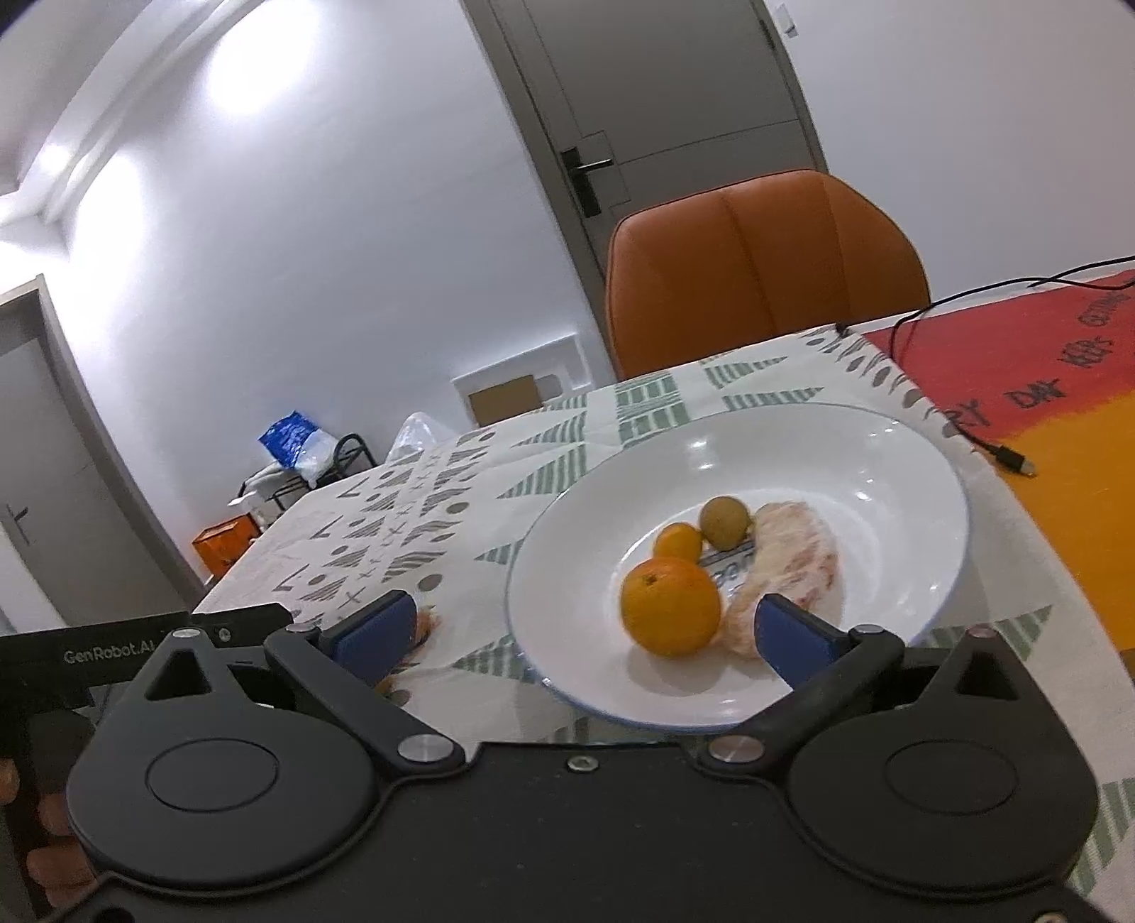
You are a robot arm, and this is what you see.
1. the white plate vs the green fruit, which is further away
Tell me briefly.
the green fruit
